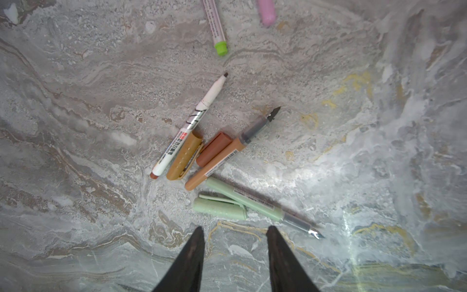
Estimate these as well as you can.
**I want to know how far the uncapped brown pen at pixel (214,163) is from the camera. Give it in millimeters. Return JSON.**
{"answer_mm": 157}

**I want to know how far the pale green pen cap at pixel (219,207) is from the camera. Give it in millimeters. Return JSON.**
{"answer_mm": 169}

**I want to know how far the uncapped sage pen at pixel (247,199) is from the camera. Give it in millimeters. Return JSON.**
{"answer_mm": 161}

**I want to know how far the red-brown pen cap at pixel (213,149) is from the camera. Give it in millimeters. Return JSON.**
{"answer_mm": 156}

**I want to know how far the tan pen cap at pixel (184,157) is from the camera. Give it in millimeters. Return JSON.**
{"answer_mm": 164}

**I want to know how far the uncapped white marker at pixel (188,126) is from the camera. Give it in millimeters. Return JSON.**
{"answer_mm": 157}

